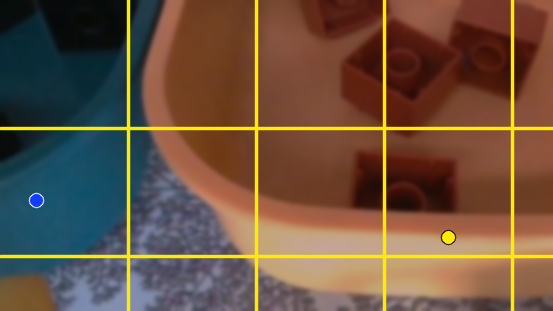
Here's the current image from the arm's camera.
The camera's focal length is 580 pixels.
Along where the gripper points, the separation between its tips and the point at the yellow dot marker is 22 millimetres.
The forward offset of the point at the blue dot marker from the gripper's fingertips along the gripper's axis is 46 millimetres.
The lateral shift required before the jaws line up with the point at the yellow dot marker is 22 millimetres right.
